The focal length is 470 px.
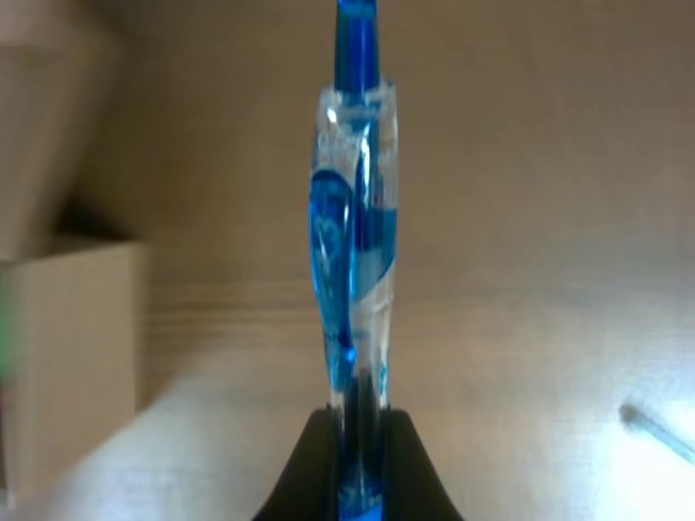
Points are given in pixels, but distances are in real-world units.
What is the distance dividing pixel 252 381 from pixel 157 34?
9.52 inches

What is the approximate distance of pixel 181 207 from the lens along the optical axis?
1.064ft

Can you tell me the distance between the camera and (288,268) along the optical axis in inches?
12.36

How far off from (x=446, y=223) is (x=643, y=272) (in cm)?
11.7

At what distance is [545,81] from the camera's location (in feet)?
0.864

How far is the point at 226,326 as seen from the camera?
0.330 metres

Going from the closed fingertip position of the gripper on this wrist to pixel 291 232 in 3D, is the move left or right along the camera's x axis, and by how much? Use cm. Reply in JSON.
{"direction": "left", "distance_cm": 3.9}

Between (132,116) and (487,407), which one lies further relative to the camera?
(132,116)

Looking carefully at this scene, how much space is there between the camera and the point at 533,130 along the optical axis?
0.881 ft

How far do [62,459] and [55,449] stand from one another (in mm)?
12

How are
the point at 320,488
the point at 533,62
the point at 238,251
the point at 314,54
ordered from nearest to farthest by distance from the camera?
the point at 320,488 → the point at 533,62 → the point at 314,54 → the point at 238,251

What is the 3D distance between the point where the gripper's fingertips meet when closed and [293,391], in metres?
0.242

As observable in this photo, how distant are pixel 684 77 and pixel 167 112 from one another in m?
0.312

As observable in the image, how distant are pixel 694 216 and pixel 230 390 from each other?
1.026 feet

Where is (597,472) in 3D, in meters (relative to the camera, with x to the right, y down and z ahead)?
(0.158, 0.134, 0.290)

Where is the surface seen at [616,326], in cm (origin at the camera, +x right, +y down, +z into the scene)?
(16.1, 3.9, 27.4)

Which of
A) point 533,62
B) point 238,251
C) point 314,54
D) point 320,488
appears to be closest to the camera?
point 320,488

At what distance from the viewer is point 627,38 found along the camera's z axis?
0.251 metres

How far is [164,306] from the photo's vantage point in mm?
339

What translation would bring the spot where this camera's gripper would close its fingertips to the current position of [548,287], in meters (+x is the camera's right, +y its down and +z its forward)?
(0.118, -0.018, 0.185)

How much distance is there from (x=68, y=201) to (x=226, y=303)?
13.9 centimetres

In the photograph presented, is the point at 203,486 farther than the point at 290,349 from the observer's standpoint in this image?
Yes

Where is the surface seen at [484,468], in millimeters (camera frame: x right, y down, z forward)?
(90, 137, 305)

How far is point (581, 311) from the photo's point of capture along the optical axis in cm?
27.8

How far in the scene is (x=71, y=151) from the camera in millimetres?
337

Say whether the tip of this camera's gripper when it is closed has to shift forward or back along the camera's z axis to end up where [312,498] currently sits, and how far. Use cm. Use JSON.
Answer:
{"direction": "back", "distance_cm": 3.4}
